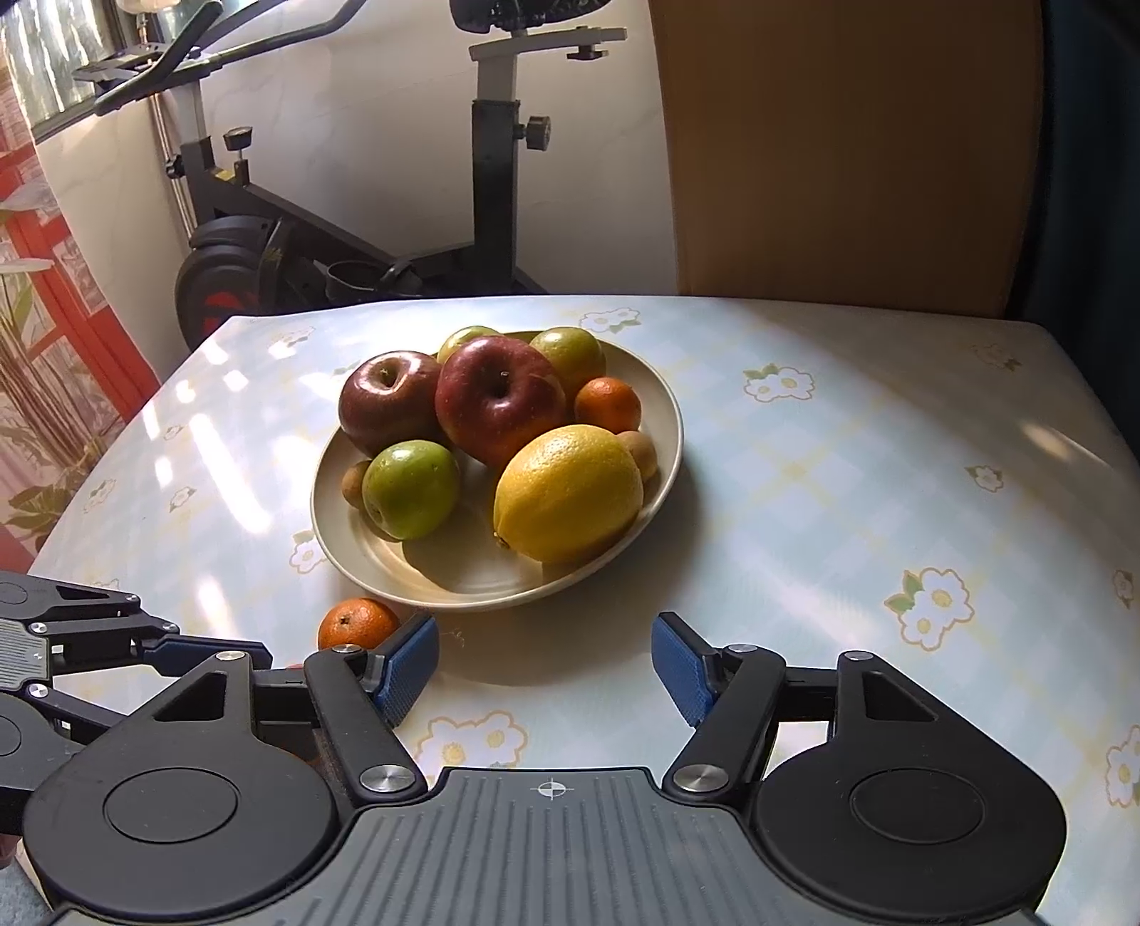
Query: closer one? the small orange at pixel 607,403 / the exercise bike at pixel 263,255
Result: The small orange
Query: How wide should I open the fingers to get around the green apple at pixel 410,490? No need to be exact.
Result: 5 centimeters
